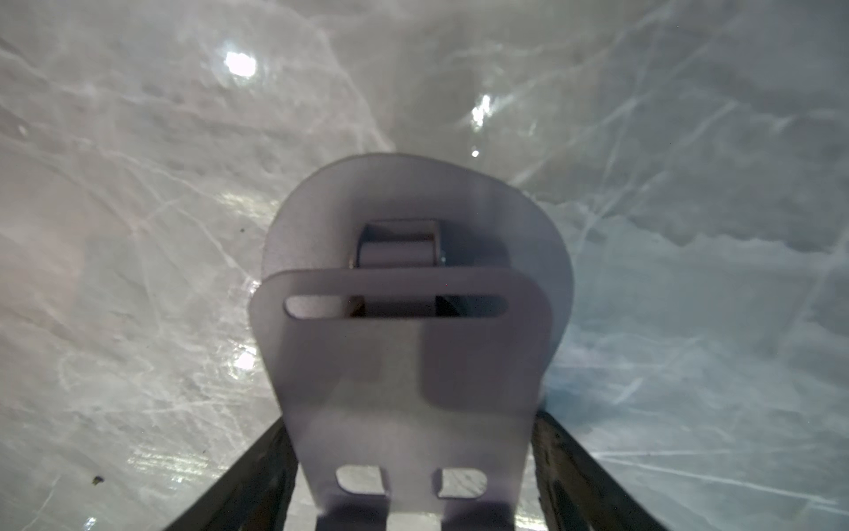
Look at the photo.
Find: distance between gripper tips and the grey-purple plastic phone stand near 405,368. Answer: Around 4.2 centimetres, I'd say.
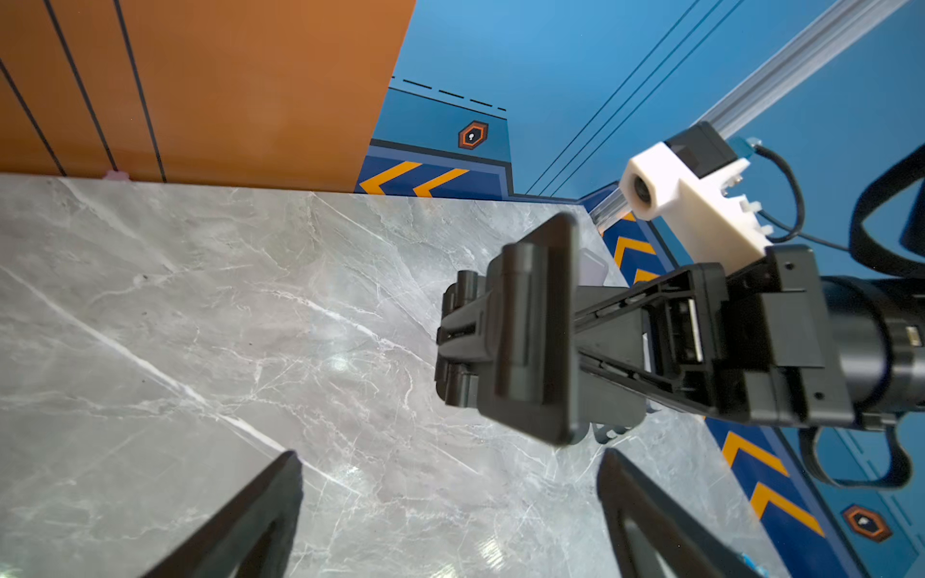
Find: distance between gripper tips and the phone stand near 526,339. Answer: Around 4.2 centimetres, I'd say.
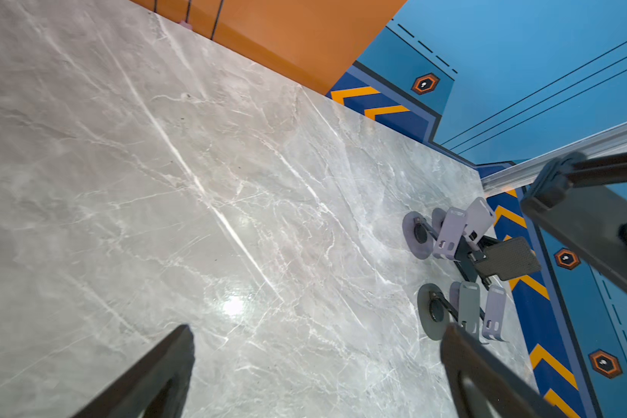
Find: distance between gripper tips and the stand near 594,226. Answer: Around 23.3 centimetres, I'd say.
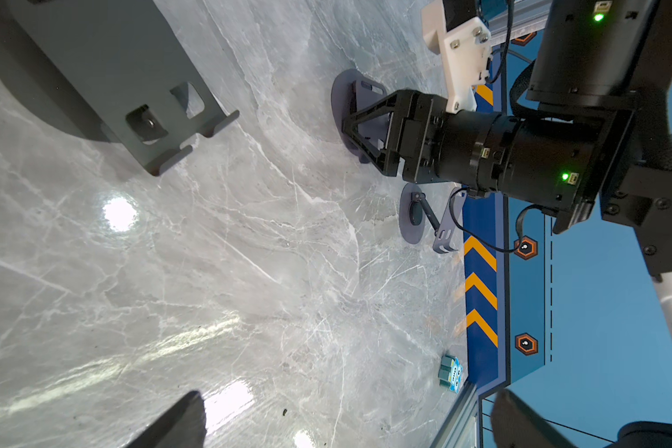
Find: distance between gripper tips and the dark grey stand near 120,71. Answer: Around 17.3 centimetres, I'd say.
